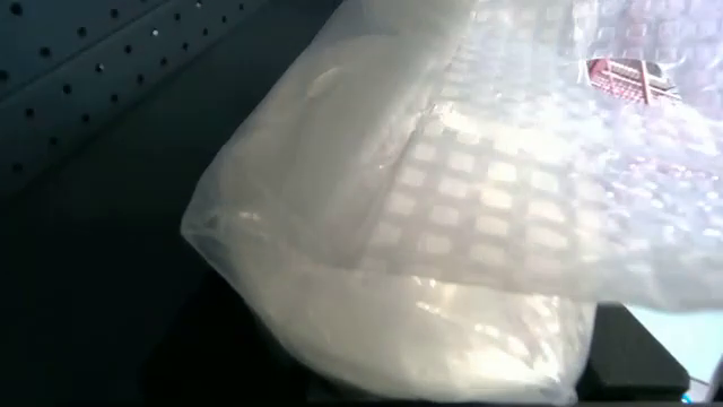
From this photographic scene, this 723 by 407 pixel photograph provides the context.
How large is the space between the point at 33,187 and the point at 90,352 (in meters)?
0.12

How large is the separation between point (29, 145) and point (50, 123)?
18 mm

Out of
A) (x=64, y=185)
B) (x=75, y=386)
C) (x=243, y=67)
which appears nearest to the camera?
(x=75, y=386)

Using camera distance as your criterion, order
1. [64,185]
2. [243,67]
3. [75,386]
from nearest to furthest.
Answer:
[75,386]
[64,185]
[243,67]

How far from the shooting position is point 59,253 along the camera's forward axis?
218mm

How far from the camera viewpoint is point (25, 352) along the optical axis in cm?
19.1

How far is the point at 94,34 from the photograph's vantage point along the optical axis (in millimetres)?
242

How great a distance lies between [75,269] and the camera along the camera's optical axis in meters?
0.21

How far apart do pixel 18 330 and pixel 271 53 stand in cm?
26.5

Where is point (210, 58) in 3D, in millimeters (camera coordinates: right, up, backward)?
(-130, 130, -324)

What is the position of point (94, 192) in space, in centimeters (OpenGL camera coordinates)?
(-17.3, 0.9, -24.1)

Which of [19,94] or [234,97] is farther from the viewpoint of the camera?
[234,97]

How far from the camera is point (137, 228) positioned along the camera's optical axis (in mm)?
233

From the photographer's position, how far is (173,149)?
0.27 meters

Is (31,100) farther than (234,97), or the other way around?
(234,97)

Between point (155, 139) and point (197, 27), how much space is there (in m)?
0.11

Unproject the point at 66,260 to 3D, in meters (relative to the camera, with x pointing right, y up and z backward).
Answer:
(-0.172, -0.032, -0.217)

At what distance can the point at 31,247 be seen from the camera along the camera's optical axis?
0.712 ft

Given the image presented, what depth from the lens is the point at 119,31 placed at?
10.05 inches

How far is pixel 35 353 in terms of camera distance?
7.53 inches

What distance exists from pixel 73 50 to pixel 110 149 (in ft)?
0.21

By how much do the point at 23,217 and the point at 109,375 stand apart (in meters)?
0.12

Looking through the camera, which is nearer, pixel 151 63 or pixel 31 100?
pixel 31 100
